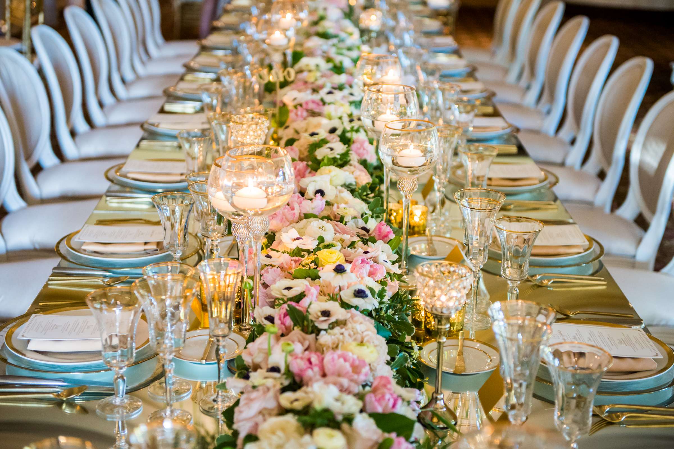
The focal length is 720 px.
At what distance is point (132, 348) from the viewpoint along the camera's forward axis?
46.9 inches

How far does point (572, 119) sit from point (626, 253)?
1.39 metres

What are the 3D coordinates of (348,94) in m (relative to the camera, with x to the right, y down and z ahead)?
(0.04, -0.44, 2.45)

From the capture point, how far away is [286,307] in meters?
1.15

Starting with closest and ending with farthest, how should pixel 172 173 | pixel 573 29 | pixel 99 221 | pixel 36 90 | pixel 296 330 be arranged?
pixel 296 330 → pixel 99 221 → pixel 172 173 → pixel 36 90 → pixel 573 29

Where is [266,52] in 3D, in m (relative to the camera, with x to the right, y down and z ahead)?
(-0.32, -0.77, 3.22)

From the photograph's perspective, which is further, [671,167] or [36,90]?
[36,90]

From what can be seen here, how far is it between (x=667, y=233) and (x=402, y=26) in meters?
2.06

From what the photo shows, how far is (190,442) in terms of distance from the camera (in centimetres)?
116

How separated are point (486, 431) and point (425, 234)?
1080 millimetres

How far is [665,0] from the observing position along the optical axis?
9.96 meters

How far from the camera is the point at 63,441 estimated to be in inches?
46.3

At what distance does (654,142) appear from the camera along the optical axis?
9.25 feet

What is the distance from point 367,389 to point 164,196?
0.74 metres

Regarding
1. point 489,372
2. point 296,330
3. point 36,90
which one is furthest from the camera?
point 36,90

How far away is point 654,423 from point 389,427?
598 mm

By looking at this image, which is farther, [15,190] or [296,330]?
[15,190]

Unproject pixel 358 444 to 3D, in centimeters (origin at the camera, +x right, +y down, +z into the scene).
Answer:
(3, 28, 90)

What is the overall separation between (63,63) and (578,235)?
8.79 feet

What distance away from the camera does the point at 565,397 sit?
1063mm

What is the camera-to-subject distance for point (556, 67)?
13.9 ft

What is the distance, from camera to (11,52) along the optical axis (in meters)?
3.01

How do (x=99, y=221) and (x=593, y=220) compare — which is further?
(x=593, y=220)
